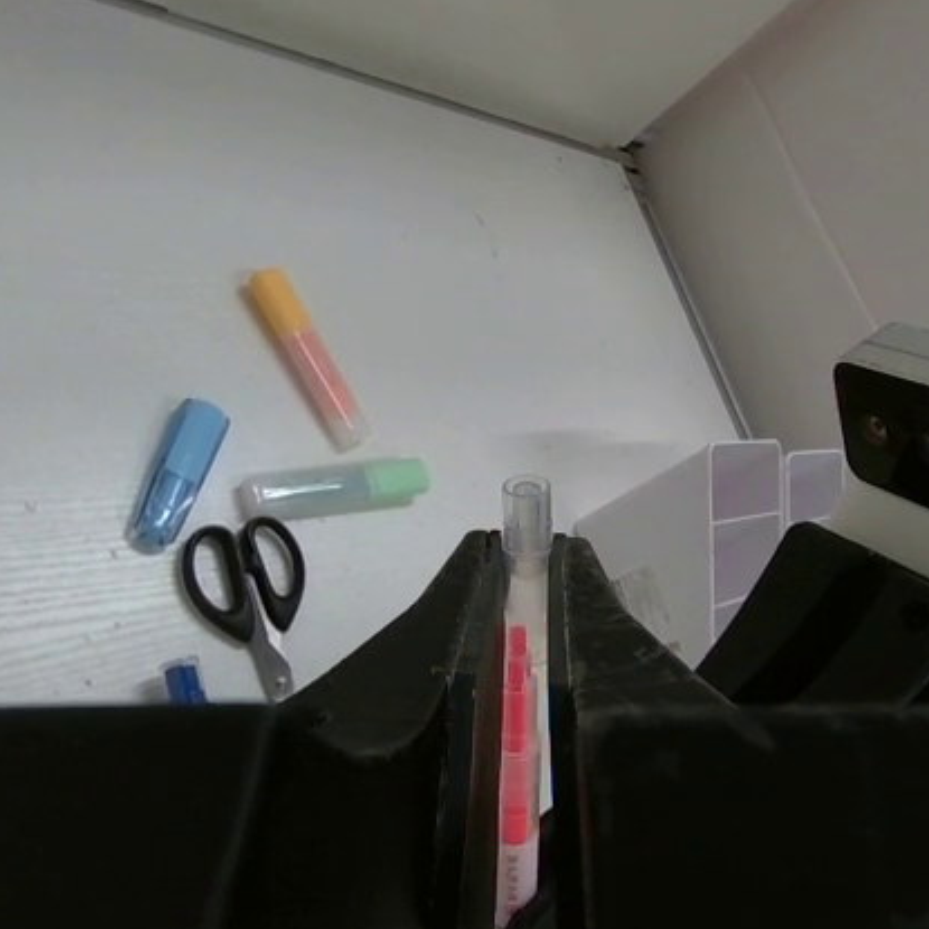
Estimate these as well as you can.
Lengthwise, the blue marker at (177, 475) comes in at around 0.09 m.
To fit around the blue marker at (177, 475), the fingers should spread 0.03 m.
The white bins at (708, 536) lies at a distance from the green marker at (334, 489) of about 0.24 m.
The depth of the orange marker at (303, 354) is 0.52 m.
